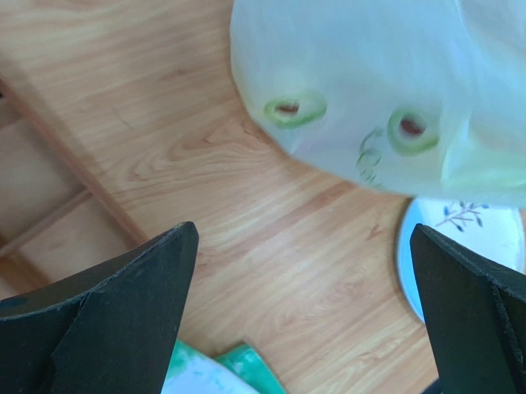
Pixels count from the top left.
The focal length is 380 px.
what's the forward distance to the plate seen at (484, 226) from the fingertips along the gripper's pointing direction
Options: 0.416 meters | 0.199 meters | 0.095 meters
0.199 meters
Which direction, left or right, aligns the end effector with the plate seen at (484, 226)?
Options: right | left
right
